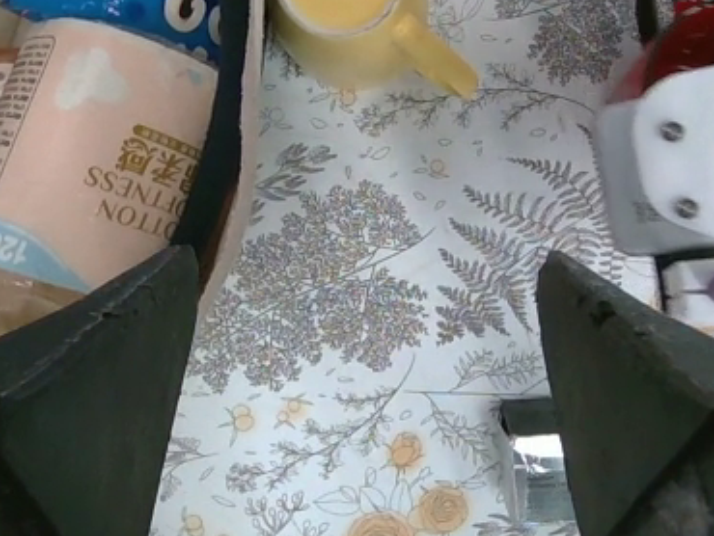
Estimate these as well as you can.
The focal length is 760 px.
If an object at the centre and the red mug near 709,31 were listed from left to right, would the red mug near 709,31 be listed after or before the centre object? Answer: After
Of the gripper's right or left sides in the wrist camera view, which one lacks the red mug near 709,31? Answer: Left
